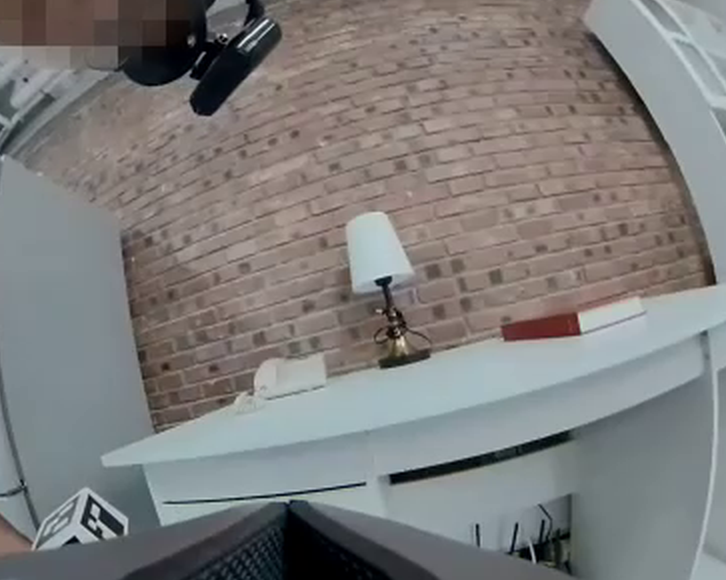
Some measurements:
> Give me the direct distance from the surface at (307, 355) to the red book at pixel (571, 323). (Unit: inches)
26.2 in
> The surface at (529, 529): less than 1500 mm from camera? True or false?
true
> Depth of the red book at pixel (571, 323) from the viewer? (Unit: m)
0.457 m
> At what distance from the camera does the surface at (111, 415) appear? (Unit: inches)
23.7 in
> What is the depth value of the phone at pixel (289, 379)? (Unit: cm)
64.2 cm
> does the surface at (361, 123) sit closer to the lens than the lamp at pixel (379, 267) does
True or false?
false
